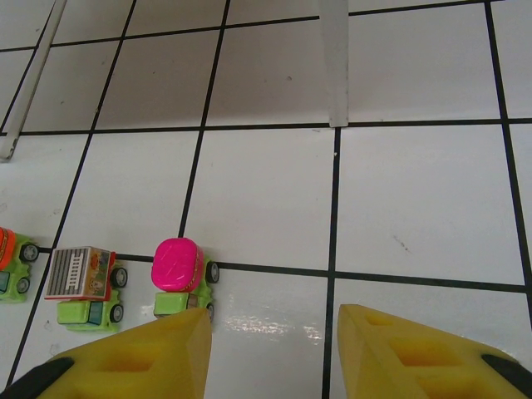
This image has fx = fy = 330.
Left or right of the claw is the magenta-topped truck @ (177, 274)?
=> Left, I think.
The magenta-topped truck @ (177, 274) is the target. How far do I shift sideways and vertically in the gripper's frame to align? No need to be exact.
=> Move 5 centimetres left and 4 centimetres down.
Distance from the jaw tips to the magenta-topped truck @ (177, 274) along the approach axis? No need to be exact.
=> Estimated 7 centimetres.
